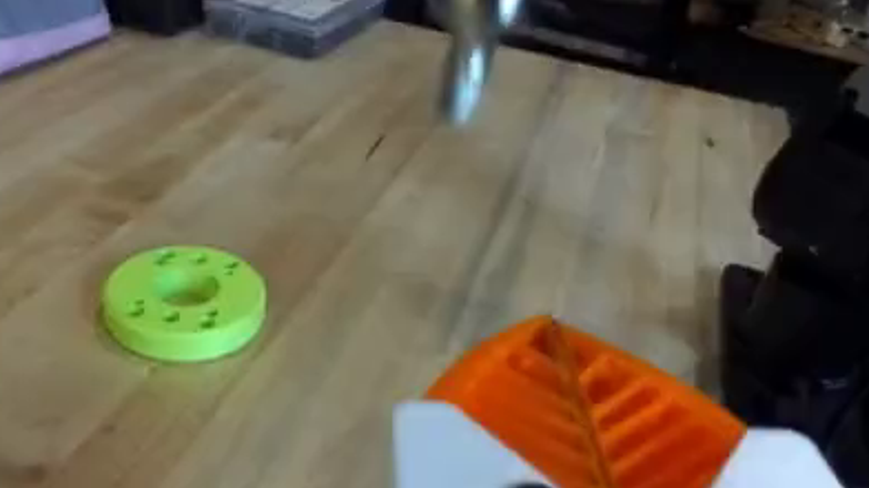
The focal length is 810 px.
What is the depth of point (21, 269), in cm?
47.8
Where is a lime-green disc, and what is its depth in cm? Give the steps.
Position in the image: (187, 293)
Edge pixels: (103, 303), (264, 303)
Size in the image = 264 - 103 = 161 px
True size ≈ 8.6 cm
Distance from the camera = focal length · true size / size in the image = 810 · 8.6 / 161 = 43.3 cm
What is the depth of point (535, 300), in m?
0.514
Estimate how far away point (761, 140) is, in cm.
78.1
